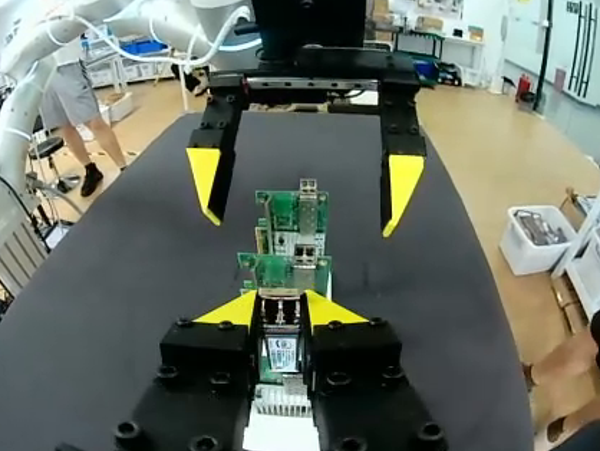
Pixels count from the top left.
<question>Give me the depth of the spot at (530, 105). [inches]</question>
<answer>Approximately 116 inches.</answer>
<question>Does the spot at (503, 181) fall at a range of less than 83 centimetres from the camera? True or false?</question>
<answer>False</answer>
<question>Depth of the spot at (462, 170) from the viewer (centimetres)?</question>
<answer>189 centimetres from the camera.</answer>
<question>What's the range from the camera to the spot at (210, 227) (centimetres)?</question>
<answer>45 centimetres.</answer>
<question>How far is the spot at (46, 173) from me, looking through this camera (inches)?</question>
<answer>It's roughly 82 inches from the lens.</answer>
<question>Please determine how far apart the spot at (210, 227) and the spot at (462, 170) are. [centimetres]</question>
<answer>About 196 centimetres.</answer>
